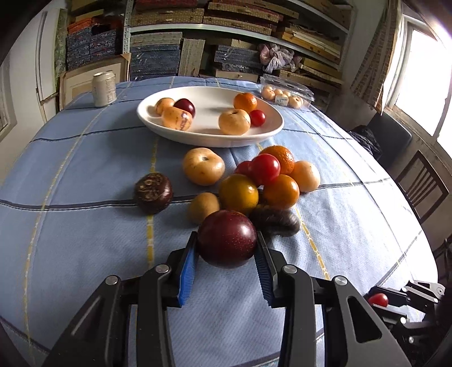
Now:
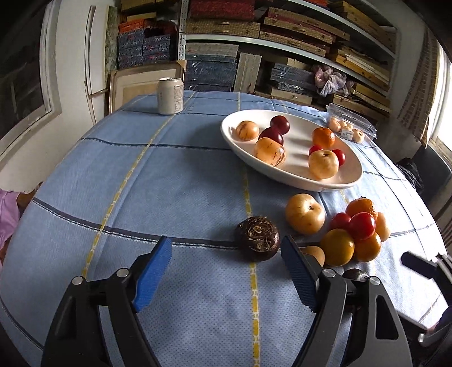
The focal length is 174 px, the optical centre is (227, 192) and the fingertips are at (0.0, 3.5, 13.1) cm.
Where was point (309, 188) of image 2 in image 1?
[216, 144]
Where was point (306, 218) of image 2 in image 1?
[199, 167]
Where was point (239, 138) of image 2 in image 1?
[156, 114]
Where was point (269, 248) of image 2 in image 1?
[157, 196]
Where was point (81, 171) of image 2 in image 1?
[29, 167]
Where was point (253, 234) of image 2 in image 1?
[143, 187]
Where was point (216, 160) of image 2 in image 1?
[134, 137]
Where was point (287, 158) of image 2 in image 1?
[198, 123]
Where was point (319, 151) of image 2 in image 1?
[228, 111]
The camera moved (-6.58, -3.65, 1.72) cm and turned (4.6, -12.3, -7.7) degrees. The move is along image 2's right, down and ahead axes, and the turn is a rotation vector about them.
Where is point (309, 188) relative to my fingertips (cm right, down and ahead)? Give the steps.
Same point in image 1: (216, 144)
Lens distortion: too large to triangulate
Estimated depth ~ 19.2 cm
Right of the camera ~ 9.9 cm
Down from the camera ~ -0.5 cm
Offset = (right, down, depth) - fingertips = (9.9, -0.5, 19.2) - (0.0, 3.5, 13.1) = (9.9, -4.0, 6.1) cm
Between the fingers? no
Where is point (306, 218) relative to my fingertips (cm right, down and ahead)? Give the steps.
Same point in image 1: (199, 167)
Lens distortion: too large to triangulate
Estimated depth ~ 15.6 cm
Right of the camera ~ 7.8 cm
Down from the camera ~ 2.5 cm
Offset = (right, down, depth) - fingertips = (7.8, 2.5, 15.6) - (0.0, 3.5, 13.1) = (7.8, -1.0, 2.5) cm
Between the fingers? no
